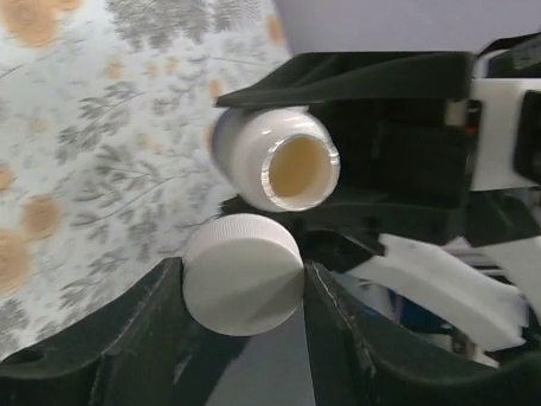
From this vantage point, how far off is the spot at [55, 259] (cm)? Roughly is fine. About 32cm.
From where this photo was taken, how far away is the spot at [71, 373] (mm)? That's 57mm.
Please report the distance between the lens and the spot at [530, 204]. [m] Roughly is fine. The camera is 0.34m from the spot at [530, 204].
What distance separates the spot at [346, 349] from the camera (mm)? I'd say 87mm.
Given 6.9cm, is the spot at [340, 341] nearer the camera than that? nope
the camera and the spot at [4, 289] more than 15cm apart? yep
